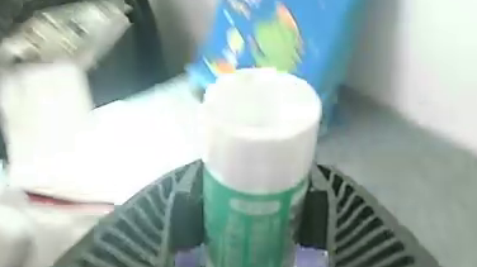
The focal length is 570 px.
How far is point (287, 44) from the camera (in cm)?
60.7
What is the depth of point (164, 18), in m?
1.044
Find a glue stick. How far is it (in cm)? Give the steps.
Position in the image: (260, 113)
Endpoints: (204, 217), (298, 218)
Span in pixels = sqrt((298 - 204)**2 + (218 - 217)**2) = 94 px
Real span ~ 1.9 cm
Depth = focal length * real span / span in pixels = 570 * 1.9 / 94 = 11.5 cm
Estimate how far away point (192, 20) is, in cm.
96.3
